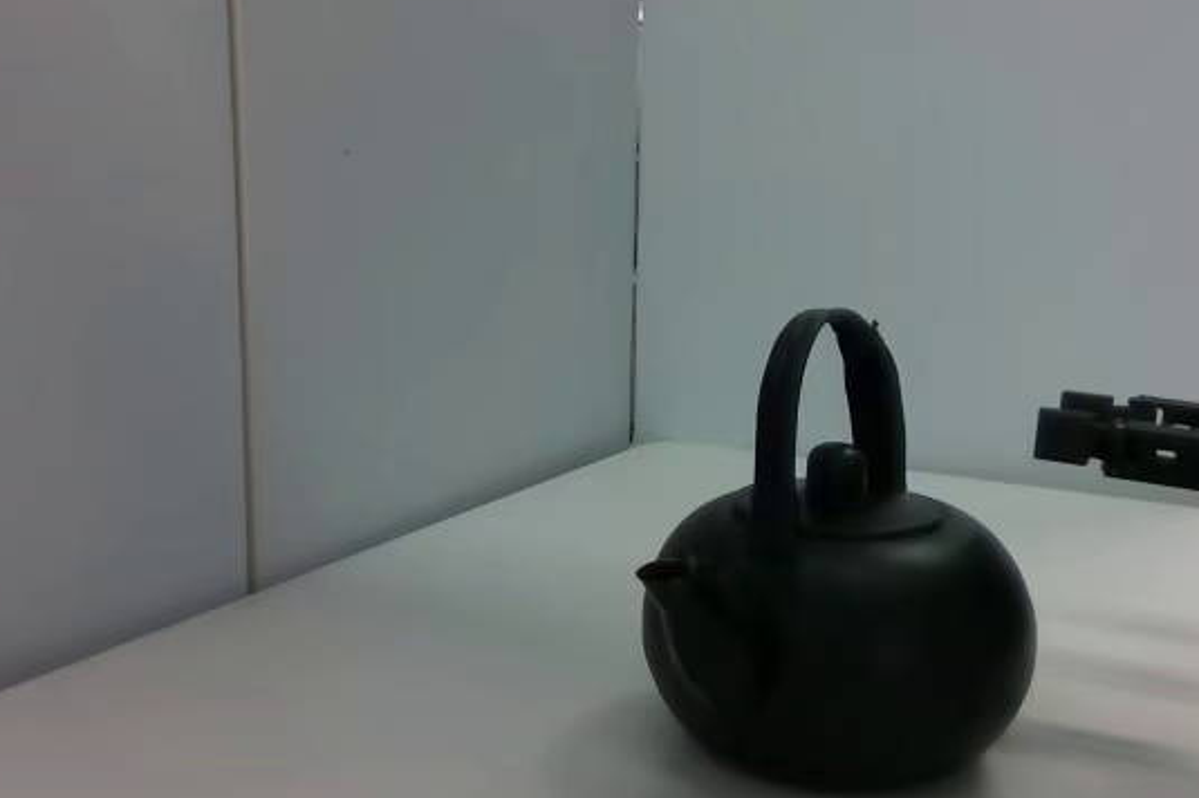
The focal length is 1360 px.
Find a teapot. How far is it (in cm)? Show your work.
Location: (839, 624)
Endpoints: (652, 676), (944, 504)
Size in the image = sqrt((944 - 652)^2 + (676 - 504)^2) = 339 px
Actual size: about 11.5 cm
Distance from the camera = focal length * actual size / size in the image = 1360 * 11.5 / 339 = 46.1 cm
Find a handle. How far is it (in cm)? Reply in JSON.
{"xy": [870, 373], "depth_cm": 49.3}
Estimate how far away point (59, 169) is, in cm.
54.2
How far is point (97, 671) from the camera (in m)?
0.563
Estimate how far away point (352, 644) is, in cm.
59.2
